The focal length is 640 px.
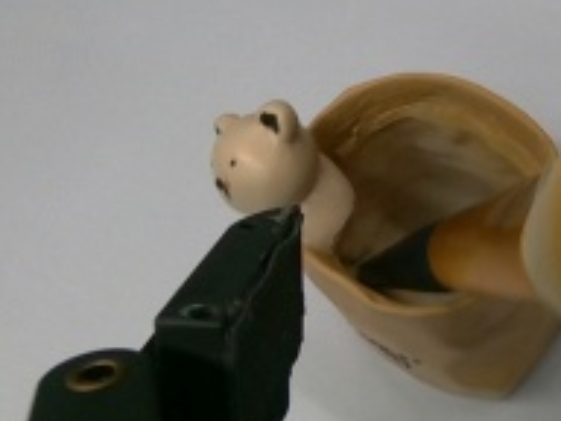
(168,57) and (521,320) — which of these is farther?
(168,57)

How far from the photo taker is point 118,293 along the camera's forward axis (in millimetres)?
292

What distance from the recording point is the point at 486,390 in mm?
182

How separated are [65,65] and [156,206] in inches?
5.76

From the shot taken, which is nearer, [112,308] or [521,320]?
[521,320]

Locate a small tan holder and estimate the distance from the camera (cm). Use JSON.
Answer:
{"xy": [448, 302], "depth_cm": 13.9}

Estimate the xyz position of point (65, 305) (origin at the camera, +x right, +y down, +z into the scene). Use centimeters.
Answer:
(-9.2, 4.2, 30.4)

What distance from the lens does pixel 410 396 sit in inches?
8.16

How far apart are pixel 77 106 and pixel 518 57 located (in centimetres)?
24.5

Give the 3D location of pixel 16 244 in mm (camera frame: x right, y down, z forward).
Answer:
(-127, 16, 343)

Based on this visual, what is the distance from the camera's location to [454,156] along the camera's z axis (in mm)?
184

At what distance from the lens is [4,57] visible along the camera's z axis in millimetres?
446

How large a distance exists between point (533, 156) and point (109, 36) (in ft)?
1.01

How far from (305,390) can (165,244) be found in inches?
3.98

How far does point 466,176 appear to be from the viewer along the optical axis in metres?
0.18

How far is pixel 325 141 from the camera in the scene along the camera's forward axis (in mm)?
188

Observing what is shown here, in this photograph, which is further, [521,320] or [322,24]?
[322,24]

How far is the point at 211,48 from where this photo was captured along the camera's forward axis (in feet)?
1.16
